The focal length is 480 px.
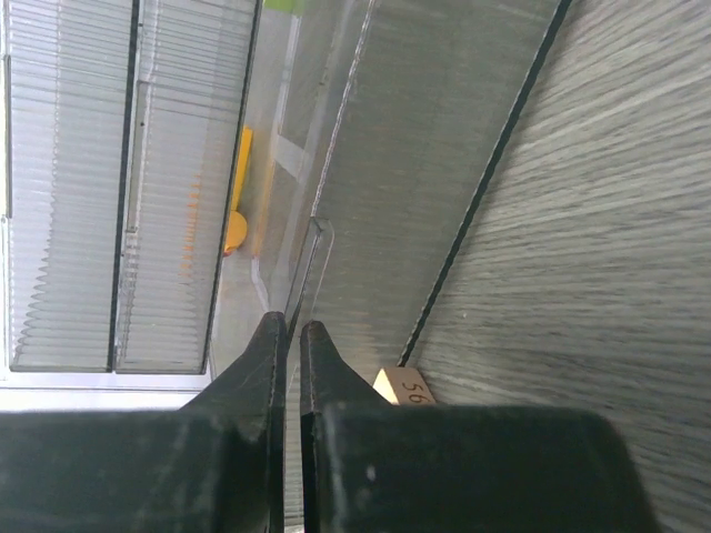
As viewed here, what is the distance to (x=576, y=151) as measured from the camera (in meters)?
0.122

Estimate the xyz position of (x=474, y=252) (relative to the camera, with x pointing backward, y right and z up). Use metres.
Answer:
(-0.153, 0.036, 0.004)

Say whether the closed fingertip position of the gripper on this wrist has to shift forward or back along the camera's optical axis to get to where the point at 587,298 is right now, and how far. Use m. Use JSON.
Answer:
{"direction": "back", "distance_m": 0.033}

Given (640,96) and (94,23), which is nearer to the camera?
(640,96)

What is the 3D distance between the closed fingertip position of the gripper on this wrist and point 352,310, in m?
0.023

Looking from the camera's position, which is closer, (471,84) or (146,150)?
(471,84)

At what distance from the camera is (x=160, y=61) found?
0.205 meters

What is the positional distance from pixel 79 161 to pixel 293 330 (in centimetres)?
14.9

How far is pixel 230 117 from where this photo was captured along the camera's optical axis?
0.224 meters

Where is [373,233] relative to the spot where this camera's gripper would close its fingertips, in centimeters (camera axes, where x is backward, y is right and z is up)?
(-0.4, 2.4, 3.0)

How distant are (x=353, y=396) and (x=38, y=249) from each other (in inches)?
8.28

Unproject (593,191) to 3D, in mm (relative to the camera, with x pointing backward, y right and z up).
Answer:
(-116, 54, 17)

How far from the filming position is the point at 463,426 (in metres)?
0.034

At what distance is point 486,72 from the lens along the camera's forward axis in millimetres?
139

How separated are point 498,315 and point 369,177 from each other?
0.055 m

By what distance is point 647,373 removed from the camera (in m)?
0.100

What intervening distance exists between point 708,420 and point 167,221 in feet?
0.723

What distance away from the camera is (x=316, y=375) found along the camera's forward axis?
94 mm

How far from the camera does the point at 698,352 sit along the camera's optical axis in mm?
92

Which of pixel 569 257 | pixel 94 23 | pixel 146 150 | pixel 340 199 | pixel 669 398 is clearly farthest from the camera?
pixel 146 150

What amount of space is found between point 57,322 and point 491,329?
0.224m

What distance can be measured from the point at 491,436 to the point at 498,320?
112 millimetres

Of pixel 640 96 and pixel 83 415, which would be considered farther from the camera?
pixel 640 96

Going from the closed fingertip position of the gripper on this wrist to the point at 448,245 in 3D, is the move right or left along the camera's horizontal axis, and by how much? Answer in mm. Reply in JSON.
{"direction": "right", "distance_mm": 49}

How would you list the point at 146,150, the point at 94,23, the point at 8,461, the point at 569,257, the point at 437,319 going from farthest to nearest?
the point at 146,150 > the point at 94,23 > the point at 437,319 > the point at 569,257 > the point at 8,461

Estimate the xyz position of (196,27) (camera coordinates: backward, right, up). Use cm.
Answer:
(-20.5, -7.0, 10.5)

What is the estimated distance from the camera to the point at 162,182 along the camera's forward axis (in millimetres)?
226
